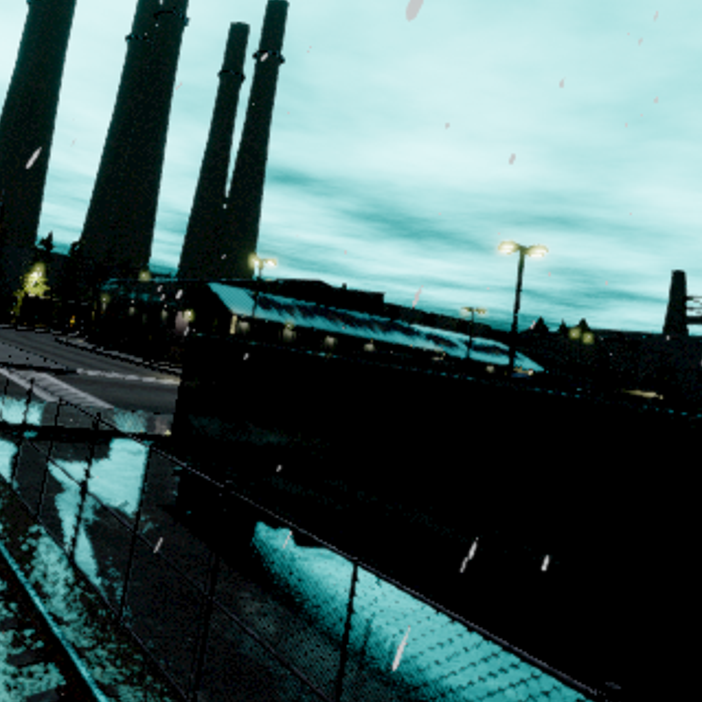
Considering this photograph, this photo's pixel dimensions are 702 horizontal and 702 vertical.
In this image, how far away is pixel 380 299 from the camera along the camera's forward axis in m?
74.5

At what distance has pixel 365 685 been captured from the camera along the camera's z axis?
9617 mm

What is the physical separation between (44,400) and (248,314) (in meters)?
30.0

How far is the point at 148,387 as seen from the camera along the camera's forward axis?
4241cm

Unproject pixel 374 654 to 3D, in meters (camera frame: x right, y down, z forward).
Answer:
(0.20, 4.08, 10.61)

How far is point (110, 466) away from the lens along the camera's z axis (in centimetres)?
1931

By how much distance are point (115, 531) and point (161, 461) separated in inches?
317

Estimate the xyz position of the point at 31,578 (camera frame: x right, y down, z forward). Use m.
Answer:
(-4.23, 2.91, 9.31)

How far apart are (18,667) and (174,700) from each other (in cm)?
156

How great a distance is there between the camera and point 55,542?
11.1 m

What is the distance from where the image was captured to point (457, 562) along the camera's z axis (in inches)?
355

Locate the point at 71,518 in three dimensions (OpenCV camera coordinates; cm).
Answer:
(-512, 296, 1276)

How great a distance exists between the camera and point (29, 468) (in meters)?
15.9

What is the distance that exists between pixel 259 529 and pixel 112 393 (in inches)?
868

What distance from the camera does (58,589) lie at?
926 centimetres

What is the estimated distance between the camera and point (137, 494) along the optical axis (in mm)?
16781
